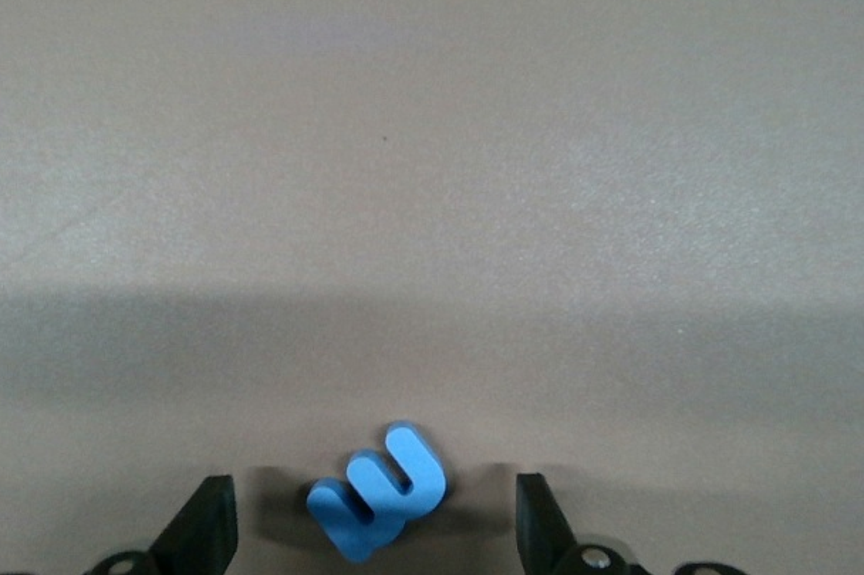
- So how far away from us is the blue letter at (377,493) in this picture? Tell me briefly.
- 6.1 inches.
